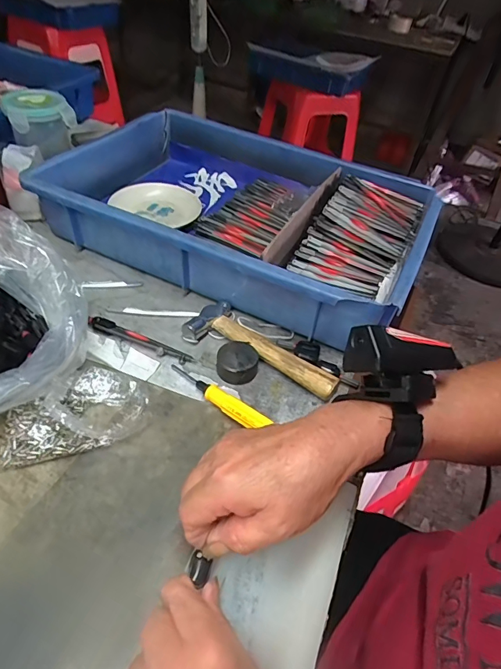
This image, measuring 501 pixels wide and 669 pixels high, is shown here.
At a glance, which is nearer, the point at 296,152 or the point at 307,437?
the point at 307,437

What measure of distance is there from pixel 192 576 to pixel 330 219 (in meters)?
0.410

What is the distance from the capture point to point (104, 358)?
414 mm

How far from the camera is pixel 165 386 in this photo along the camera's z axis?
39.6 cm

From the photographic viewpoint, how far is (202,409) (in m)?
0.380

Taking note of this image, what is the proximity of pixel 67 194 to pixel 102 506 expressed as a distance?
326 mm

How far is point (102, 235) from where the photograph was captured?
494mm

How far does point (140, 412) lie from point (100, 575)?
0.398 feet

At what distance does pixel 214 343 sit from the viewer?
440 mm

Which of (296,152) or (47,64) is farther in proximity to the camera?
(47,64)

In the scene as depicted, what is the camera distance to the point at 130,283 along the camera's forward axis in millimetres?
495

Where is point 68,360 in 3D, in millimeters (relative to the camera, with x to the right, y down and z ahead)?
(-152, 22, 362)

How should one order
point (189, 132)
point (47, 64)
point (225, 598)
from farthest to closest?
1. point (47, 64)
2. point (189, 132)
3. point (225, 598)

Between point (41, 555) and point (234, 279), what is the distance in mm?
280

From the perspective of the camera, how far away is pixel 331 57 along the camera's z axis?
1692 mm

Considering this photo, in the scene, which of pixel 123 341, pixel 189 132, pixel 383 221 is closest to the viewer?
pixel 123 341

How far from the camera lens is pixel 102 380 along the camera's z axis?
0.378 meters

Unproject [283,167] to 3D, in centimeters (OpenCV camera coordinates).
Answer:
(4.8, -24.5, 63.7)

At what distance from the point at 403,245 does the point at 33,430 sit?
17.48 inches

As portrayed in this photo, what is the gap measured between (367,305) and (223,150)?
40.5 centimetres

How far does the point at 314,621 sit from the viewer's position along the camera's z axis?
0.893ft

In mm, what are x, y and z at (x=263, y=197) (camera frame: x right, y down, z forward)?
(18, -188, 597)

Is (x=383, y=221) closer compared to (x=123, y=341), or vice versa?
(x=123, y=341)
